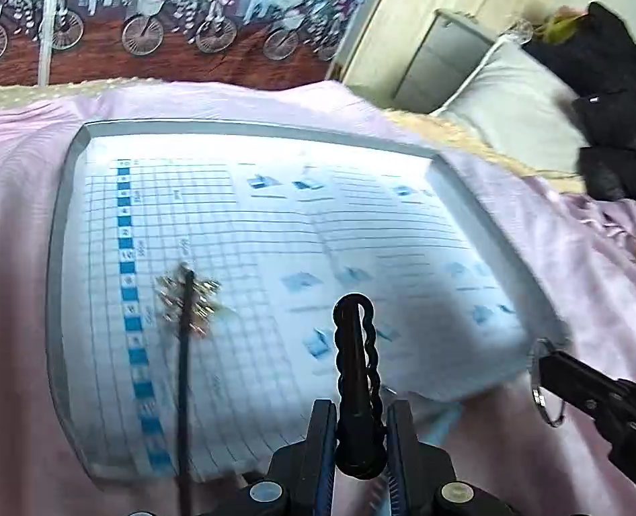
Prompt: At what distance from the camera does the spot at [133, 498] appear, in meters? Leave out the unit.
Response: 0.148

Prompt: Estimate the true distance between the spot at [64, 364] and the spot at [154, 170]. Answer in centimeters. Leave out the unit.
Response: 17.7

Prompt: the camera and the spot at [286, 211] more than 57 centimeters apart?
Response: Nope

